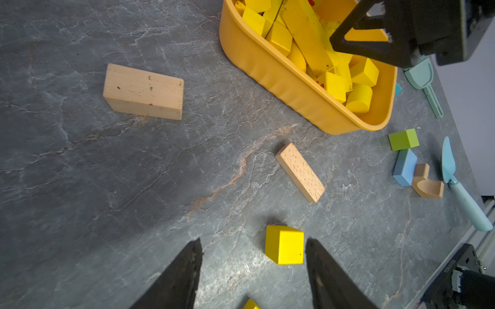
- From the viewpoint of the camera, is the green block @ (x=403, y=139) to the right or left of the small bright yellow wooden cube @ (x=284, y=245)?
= right
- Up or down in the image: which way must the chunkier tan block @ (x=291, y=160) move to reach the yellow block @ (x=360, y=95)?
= up
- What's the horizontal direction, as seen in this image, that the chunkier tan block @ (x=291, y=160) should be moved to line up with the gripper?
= left
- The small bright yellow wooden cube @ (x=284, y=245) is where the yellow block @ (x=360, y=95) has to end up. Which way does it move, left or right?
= left
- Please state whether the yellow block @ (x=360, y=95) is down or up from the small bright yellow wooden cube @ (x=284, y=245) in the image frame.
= up
